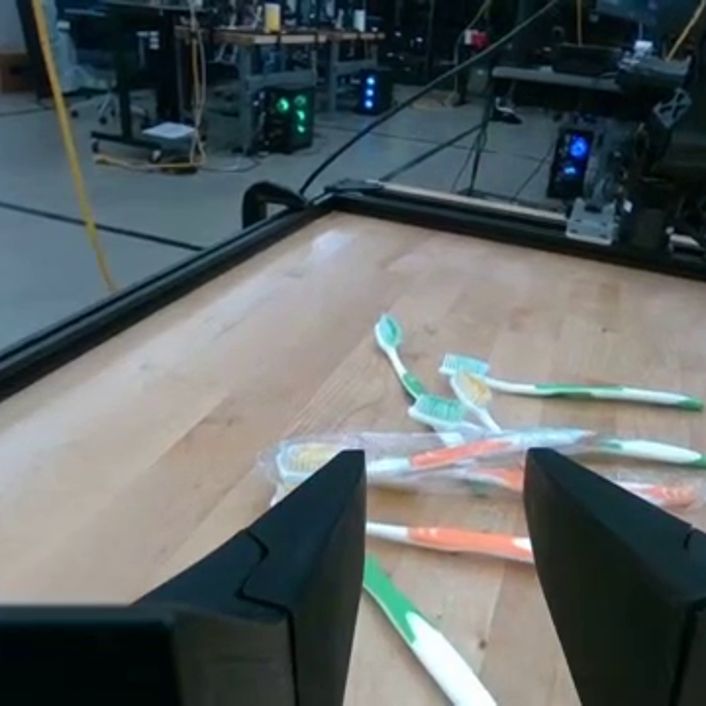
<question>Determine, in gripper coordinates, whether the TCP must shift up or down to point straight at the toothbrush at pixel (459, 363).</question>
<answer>down</answer>
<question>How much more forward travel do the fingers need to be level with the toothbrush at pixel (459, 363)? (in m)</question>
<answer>0.310 m</answer>
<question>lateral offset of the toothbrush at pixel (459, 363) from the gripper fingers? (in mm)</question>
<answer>right: 41 mm</answer>
